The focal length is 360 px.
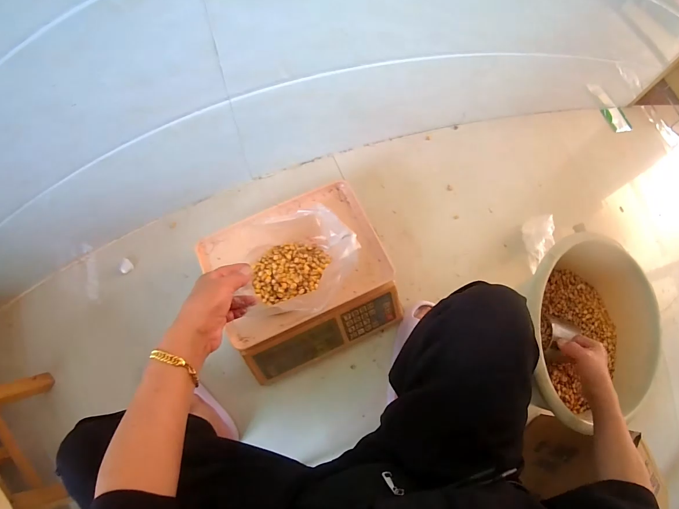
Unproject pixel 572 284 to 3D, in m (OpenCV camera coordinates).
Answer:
(0.474, 0.049, 0.618)

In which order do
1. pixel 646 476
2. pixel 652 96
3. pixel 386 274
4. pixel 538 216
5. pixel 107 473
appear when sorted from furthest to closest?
pixel 652 96 → pixel 538 216 → pixel 386 274 → pixel 646 476 → pixel 107 473

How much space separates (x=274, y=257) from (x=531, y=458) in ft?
2.153

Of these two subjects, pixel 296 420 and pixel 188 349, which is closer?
pixel 188 349

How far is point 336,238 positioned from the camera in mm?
500

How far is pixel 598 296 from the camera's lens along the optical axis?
608mm

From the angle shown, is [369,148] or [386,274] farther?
[369,148]

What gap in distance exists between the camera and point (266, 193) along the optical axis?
84.3cm

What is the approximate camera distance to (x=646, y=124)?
1035mm

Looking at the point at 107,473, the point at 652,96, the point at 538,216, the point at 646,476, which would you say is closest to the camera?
the point at 107,473

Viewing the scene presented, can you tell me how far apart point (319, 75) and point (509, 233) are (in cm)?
60.8

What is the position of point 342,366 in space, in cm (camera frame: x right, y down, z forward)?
(0.5, 23.3, 72.4)

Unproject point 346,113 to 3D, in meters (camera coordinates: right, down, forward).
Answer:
(0.014, -0.322, 0.774)

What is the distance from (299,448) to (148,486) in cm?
47.9

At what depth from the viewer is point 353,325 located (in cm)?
70.4

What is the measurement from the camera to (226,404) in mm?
678

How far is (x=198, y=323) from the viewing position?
13.43 inches

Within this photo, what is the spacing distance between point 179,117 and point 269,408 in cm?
59.3

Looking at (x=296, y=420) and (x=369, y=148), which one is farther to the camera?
(x=369, y=148)

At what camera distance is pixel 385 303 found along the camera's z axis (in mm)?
709

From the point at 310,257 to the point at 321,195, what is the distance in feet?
0.443

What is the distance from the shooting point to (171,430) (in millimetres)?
279

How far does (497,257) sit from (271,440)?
683 millimetres
